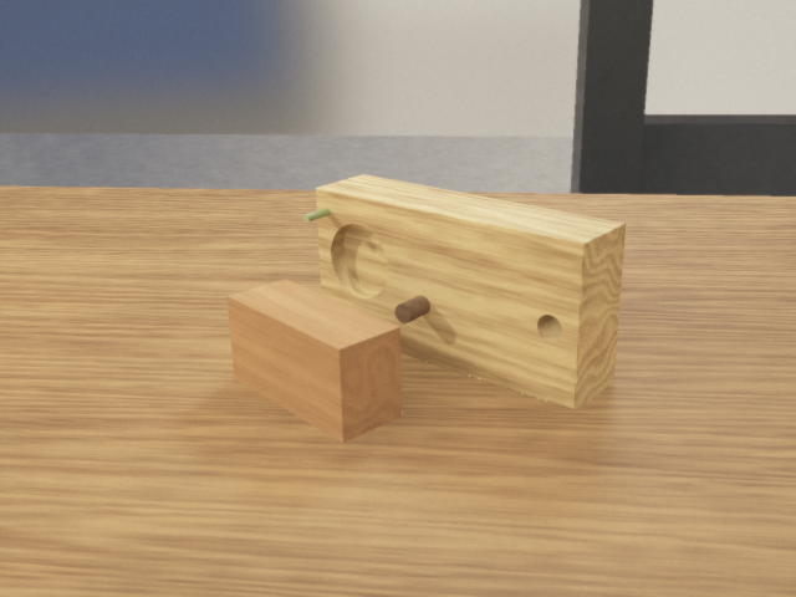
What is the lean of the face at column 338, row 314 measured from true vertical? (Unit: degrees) Around 90°
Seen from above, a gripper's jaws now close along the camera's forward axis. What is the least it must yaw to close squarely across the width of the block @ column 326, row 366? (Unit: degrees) Around 48°
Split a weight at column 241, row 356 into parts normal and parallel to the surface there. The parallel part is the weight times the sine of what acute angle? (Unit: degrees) Around 90°
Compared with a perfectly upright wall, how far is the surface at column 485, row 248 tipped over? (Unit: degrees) Around 0°
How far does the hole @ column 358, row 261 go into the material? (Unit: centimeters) Around 1cm
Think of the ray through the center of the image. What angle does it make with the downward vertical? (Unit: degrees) Around 69°
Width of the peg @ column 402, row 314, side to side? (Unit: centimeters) Around 1cm
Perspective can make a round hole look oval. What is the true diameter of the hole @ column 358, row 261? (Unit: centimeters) Around 4cm
